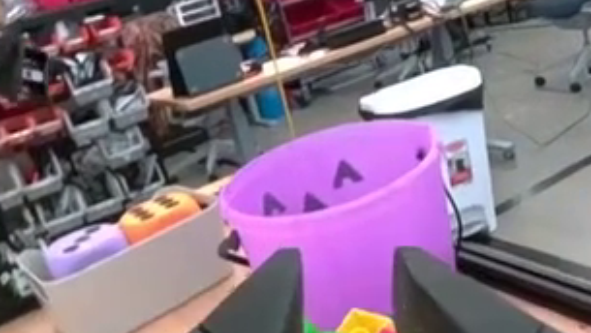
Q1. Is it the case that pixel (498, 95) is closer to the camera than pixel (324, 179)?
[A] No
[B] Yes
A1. A

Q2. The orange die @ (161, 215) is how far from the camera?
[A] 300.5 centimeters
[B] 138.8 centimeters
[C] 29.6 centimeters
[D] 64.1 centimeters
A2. D

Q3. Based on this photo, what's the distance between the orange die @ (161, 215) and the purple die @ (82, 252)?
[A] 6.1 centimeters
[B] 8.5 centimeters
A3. B

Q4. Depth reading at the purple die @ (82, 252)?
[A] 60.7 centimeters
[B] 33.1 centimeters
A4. A

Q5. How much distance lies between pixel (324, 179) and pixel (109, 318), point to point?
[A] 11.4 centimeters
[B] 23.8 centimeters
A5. B

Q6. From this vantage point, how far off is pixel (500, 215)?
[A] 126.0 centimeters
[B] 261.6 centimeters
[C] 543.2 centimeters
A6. B

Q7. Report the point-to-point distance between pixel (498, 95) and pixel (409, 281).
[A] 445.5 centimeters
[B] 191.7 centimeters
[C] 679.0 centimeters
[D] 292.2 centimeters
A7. A

